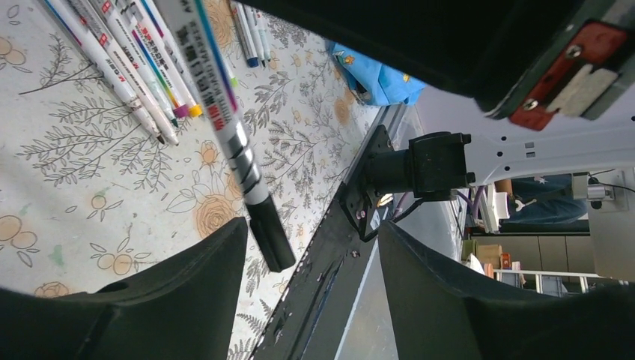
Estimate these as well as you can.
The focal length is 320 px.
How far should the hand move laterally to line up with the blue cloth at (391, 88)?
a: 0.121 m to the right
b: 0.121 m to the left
a
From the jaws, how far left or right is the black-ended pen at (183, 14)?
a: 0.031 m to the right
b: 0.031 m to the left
b
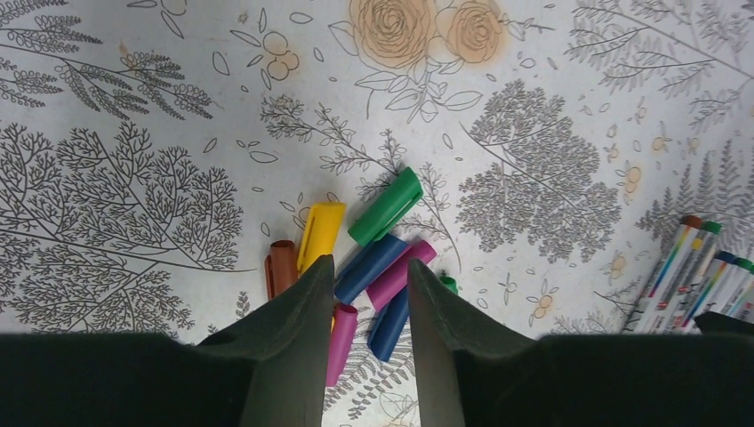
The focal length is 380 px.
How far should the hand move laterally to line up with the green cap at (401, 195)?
0.012 m to the right
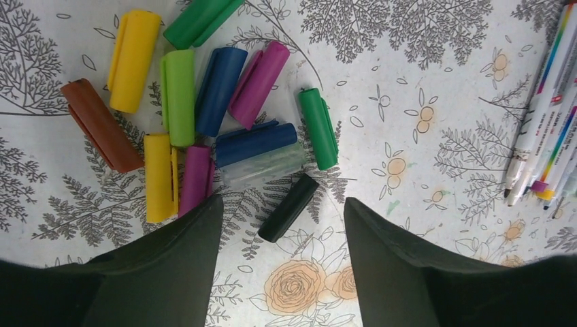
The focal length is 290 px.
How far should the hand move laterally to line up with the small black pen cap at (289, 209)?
0.002 m to the right
